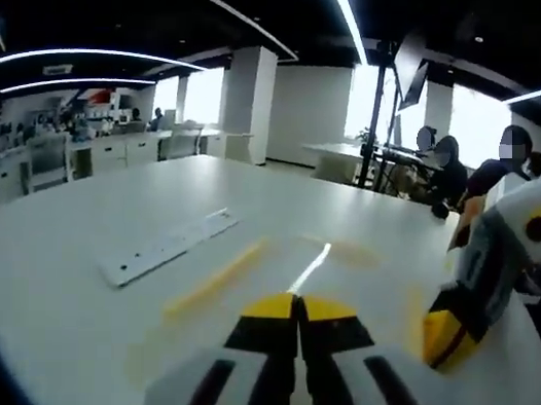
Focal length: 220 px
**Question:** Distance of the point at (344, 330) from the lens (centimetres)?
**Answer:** 7.3

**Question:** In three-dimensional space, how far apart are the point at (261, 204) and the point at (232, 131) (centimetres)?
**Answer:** 429.0

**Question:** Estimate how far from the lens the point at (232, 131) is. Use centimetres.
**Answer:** 444.3

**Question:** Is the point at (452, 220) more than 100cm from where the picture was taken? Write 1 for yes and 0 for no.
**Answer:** 0

